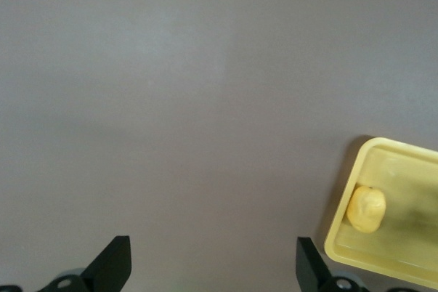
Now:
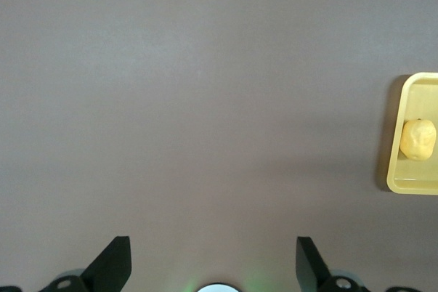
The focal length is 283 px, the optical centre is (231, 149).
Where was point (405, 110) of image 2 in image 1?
[359, 173]
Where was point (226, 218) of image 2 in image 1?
[150, 239]
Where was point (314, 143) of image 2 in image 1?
[255, 184]
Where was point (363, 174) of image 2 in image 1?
[302, 230]
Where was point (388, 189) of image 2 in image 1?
[325, 253]
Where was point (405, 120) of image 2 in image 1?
[357, 185]
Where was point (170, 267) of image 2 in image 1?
hidden
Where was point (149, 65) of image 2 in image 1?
[101, 63]
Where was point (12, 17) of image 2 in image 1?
out of view
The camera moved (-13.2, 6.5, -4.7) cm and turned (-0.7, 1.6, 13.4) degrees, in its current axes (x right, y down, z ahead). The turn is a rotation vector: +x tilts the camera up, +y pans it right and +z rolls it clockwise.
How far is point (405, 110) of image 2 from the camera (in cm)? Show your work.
Same point in image 1: (359, 173)
Lens distortion: small
Without the rotation = (359, 173) rotated by (0.7, -1.6, -13.4) degrees = (351, 140)
Parallax in x = 351 − 405 = -54 px
Pixels from centre = 351 − 231 = 120 px
Depth = (focal length × move right − pixels from centre × move ahead) / parallax = (283 × (-13.2) − 120 × (-4.7)) / (-54) = (-3735.6 − (-564)) / (-54) = -3171.6 / (-54) = 58.7 cm
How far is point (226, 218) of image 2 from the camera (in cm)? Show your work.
Same point in image 1: (150, 239)
Lens distortion: small
Without the rotation = (150, 239) rotated by (0.7, -1.6, -13.4) degrees = (165, 253)
Parallax in x = 165 − 226 = -61 px
Pixels from centre = 165 − 231 = -66 px
Depth = (focal length × move right − pixels from centre × move ahead) / parallax = (283 × (-13.2) − (-66) × (-4.7)) / (-61) = (-3735.6 − 310.2) / (-61) = -4045.8 / (-61) = 66.3 cm
